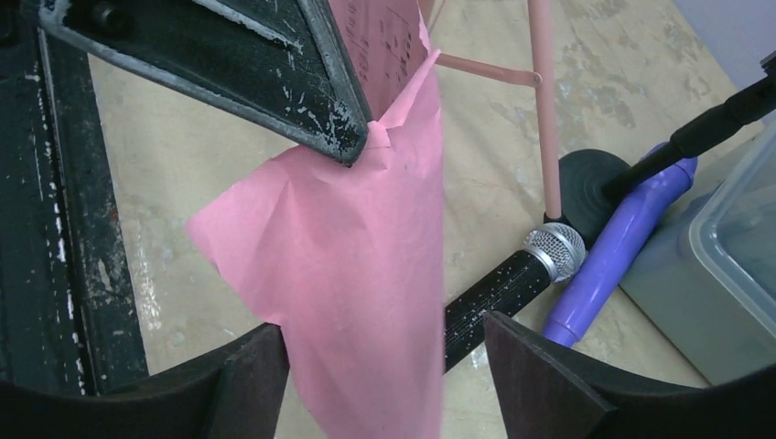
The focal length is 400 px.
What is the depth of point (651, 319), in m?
0.363
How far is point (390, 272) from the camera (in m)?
0.130
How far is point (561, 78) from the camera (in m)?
0.453
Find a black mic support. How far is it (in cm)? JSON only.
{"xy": [599, 178], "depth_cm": 38.8}
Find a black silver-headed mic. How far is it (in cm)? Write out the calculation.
Position in the image: (543, 264)
Edges: (489, 272), (518, 310)
Apparent size = sqrt((518 - 489)^2 + (310 - 272)^2) = 48 px
True size: about 3.7 cm
Depth = focal length * true size / apparent size = 400 * 3.7 / 48 = 30.8 cm
